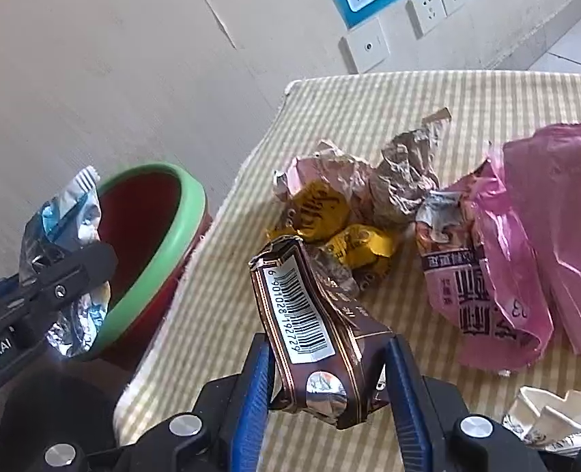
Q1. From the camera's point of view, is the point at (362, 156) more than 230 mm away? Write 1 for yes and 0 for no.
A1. 1

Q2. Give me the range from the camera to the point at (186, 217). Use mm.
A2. 386 mm

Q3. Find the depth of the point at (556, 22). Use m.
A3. 0.955 m

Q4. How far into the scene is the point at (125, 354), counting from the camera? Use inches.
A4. 14.4 in

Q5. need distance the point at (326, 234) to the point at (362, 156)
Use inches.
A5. 3.7 in

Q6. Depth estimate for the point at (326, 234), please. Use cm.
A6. 32.4 cm

